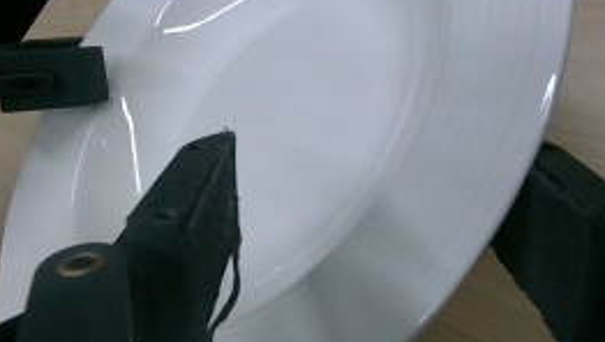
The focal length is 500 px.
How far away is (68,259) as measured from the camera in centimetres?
6.9

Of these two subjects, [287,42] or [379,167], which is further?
[287,42]

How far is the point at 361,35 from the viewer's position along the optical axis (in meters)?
0.168

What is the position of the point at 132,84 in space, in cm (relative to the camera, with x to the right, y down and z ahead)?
(-7.2, -3.7, 21.5)

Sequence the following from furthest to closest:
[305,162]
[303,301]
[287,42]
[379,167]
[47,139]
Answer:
[47,139] → [287,42] → [305,162] → [379,167] → [303,301]

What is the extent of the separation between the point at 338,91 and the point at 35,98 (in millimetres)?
119

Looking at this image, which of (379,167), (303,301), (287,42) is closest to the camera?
(303,301)

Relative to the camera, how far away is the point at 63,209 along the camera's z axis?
0.671 ft

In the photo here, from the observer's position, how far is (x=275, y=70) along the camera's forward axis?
0.189 m

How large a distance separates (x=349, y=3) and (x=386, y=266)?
4.52 inches

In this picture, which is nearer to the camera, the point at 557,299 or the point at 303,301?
the point at 557,299

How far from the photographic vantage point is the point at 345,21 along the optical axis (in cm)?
17.4

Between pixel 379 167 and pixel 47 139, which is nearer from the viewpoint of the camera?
pixel 379 167

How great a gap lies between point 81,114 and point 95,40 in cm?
3.8

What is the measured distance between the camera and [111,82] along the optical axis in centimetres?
21.8

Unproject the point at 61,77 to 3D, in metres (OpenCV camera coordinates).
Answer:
(-0.094, -0.037, 0.196)

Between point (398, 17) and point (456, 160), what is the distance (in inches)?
3.21

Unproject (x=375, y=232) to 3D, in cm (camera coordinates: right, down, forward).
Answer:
(1.4, 1.1, 9.5)

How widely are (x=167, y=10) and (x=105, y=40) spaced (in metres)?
0.033

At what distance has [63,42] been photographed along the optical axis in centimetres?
22.9

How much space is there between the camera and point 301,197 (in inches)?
6.33

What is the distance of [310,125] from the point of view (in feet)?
0.560

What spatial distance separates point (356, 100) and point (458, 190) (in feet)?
0.272
